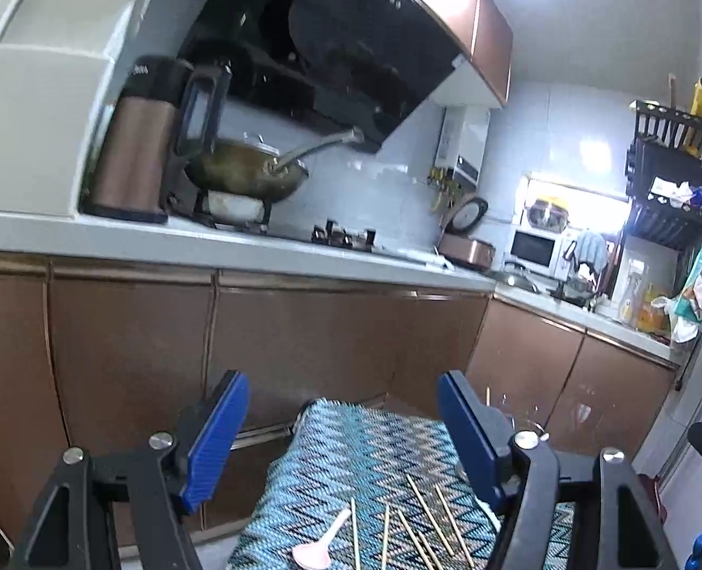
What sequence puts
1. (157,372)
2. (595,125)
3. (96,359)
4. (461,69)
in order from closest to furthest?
(96,359) < (157,372) < (461,69) < (595,125)

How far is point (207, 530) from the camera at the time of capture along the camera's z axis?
23.23 inches

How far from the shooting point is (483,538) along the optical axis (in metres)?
0.38

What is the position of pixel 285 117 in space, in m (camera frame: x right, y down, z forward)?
(-0.224, -0.582, 1.023)

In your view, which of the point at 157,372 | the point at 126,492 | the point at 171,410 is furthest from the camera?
the point at 171,410

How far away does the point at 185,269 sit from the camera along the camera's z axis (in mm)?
436

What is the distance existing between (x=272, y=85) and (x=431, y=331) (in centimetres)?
93.5

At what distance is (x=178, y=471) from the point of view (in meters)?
0.07

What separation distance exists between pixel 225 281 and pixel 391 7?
933 millimetres

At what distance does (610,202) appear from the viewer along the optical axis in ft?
4.71

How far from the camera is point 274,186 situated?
27.84 inches

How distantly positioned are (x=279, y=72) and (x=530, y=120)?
1.66 m

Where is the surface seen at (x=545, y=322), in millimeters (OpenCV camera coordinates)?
(785, 151, 1157)

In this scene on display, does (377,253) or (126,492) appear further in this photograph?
(377,253)

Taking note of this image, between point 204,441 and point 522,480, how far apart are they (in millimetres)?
87

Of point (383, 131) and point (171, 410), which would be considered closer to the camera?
point (171, 410)

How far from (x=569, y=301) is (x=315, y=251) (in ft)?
4.75

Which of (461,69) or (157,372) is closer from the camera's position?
(157,372)

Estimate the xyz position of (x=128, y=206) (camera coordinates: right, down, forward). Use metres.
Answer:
(-0.324, -0.116, 0.389)

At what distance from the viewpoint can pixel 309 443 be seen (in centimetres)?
57.5

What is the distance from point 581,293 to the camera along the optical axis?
1.44m

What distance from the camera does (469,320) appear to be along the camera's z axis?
1.23 meters

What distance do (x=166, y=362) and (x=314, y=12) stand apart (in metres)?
0.88
